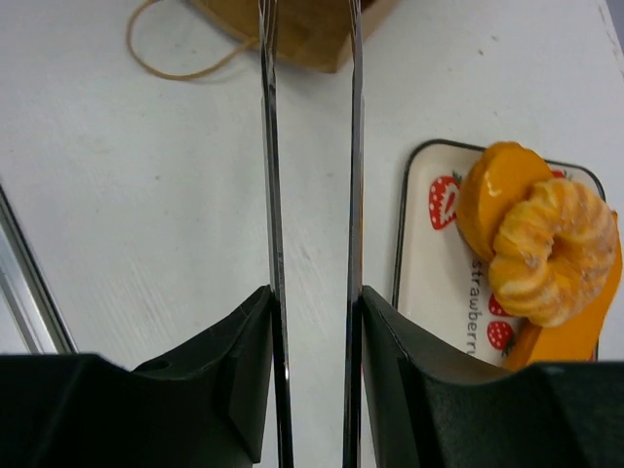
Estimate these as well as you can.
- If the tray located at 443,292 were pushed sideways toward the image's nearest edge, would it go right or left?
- Right
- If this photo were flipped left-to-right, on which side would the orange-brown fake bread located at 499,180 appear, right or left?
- Left
